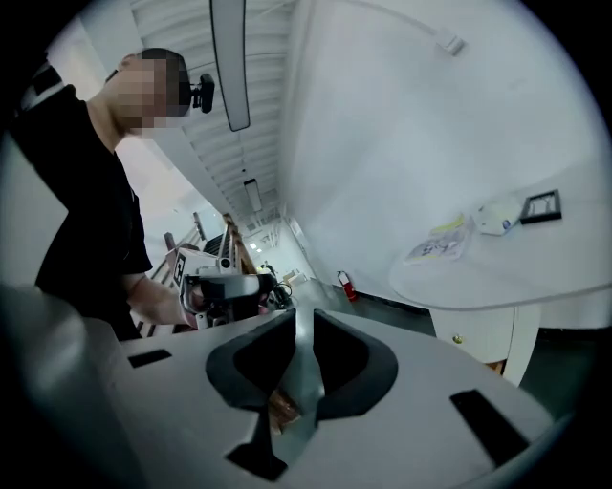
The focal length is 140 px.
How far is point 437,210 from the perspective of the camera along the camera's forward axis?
0.594 m

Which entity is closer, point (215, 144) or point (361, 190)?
point (361, 190)

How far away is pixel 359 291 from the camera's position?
6.805 feet

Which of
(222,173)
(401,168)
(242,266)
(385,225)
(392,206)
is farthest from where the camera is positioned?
(242,266)

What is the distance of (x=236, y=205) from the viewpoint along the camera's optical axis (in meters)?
3.504

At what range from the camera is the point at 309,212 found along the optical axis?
7.911 feet

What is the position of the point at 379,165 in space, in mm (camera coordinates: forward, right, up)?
(807, 474, 488)

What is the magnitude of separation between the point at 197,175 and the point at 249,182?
2.747 feet

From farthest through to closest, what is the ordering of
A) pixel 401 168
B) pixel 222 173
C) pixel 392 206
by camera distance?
pixel 222 173, pixel 392 206, pixel 401 168

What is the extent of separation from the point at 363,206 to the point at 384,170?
39.5 centimetres

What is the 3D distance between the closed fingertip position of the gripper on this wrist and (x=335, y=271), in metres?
2.684

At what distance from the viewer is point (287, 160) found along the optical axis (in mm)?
2157

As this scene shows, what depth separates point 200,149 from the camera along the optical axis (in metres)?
1.489

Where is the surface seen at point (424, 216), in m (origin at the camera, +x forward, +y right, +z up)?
(0.686, 0.679, 0.145)

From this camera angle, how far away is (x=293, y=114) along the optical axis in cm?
130.9

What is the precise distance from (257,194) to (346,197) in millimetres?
2079

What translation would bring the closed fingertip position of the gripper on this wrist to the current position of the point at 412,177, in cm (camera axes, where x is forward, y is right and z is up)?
(53.4, 58.8, 40.3)

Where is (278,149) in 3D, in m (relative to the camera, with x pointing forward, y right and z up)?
(2.236, -0.455, 1.596)

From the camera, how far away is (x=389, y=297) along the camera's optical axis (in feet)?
4.518

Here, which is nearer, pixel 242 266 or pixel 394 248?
pixel 394 248

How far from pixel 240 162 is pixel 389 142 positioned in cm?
234.2

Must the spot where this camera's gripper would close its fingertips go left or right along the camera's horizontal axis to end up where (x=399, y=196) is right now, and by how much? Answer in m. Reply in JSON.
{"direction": "right", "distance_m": 0.590}

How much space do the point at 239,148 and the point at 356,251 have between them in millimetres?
2218

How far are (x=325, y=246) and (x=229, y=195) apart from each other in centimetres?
235.7

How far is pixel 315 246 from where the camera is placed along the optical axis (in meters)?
3.079

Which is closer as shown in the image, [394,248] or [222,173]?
[394,248]

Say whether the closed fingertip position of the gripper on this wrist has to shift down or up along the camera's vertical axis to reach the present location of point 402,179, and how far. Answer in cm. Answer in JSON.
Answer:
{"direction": "up", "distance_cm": 41.6}
